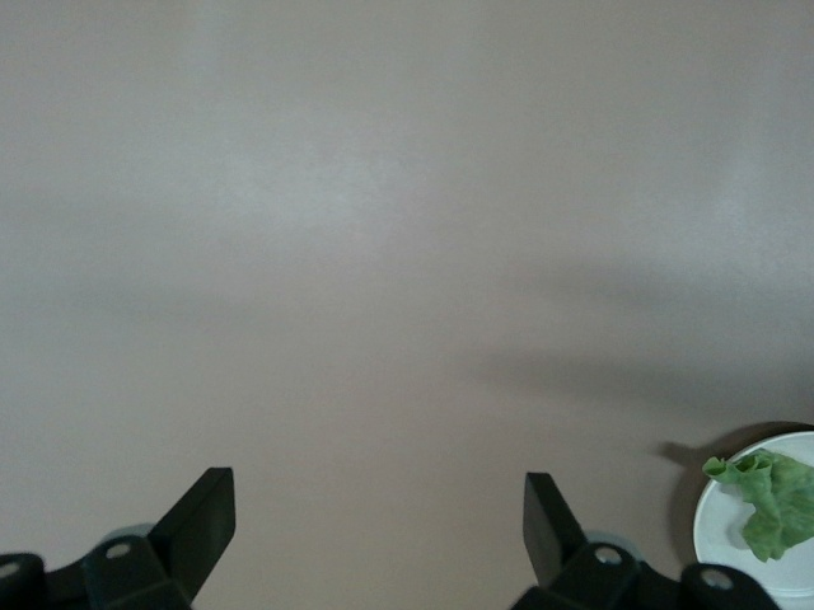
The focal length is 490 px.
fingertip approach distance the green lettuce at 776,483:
268 millimetres.
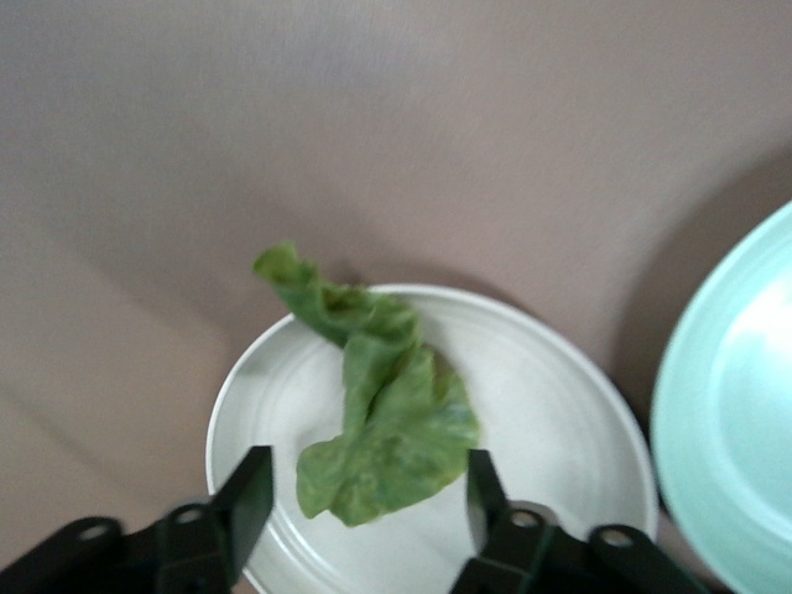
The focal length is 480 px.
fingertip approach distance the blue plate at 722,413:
19 millimetres.
